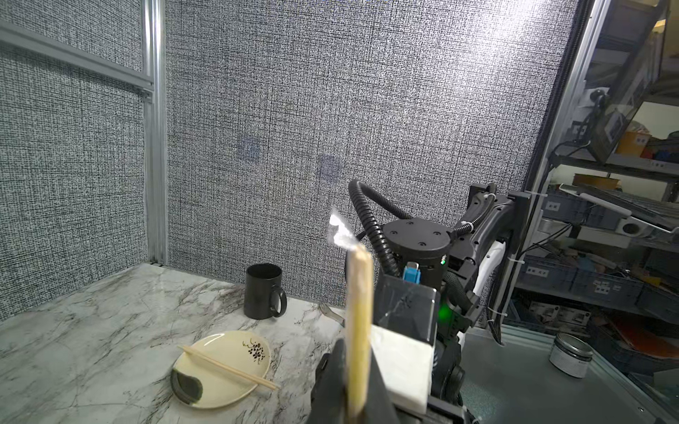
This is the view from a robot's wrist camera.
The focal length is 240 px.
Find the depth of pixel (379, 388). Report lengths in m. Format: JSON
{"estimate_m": 0.066}
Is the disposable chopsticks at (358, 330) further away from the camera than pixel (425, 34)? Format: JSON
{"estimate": false}
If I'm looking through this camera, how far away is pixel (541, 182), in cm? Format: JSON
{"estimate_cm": 55.7}
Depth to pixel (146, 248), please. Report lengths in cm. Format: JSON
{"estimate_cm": 70.0}
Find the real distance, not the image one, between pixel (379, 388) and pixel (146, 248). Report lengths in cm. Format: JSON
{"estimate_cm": 87.6}
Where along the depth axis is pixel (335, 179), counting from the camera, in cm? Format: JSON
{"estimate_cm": 64.1}
